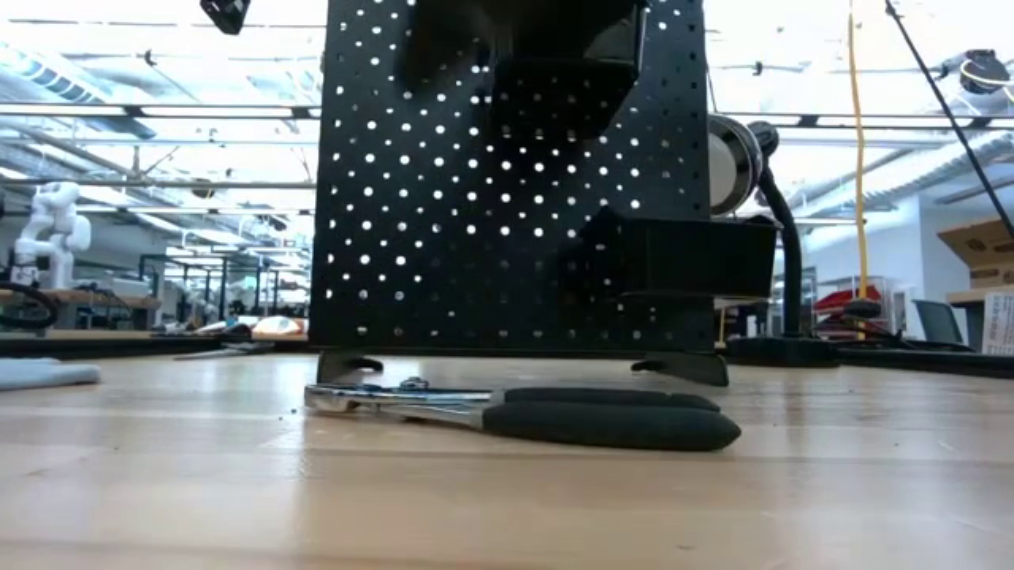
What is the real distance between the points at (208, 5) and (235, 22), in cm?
3.4
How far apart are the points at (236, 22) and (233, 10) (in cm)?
1.3
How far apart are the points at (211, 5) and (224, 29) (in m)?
0.029
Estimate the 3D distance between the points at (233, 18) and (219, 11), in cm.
3.0
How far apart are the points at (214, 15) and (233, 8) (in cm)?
3.1
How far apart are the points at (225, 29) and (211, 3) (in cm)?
2.8
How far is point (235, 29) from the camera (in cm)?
47.9
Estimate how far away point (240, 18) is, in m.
0.485
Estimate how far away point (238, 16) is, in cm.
48.5
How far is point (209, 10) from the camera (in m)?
0.454
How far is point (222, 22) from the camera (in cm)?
46.9
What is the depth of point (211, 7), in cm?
45.2
